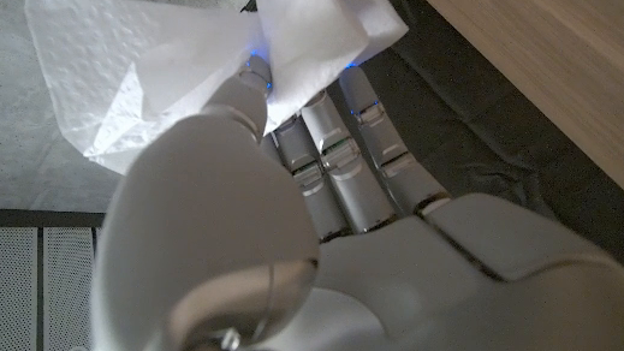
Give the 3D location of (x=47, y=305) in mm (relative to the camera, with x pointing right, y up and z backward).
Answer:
(-1013, -458, -967)

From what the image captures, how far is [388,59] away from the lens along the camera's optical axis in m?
0.528

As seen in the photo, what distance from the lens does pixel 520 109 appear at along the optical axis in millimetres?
403

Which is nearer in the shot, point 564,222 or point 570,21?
point 570,21

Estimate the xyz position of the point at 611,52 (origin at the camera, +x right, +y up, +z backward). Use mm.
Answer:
(241, 92, -231)

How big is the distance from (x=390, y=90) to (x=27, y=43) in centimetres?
93.0

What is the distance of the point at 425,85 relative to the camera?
0.481 meters

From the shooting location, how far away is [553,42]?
11.02 inches

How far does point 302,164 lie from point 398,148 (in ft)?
0.147

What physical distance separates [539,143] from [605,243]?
128 mm

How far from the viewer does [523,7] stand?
0.939 feet

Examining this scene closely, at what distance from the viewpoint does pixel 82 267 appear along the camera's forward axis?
1.102 metres

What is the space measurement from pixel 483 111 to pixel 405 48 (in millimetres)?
179

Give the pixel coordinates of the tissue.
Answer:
(218,53)

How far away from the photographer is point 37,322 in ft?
3.051

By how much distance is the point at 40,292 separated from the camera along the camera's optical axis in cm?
97.1

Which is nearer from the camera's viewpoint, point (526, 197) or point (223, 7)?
point (526, 197)

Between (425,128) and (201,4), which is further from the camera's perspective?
(201,4)
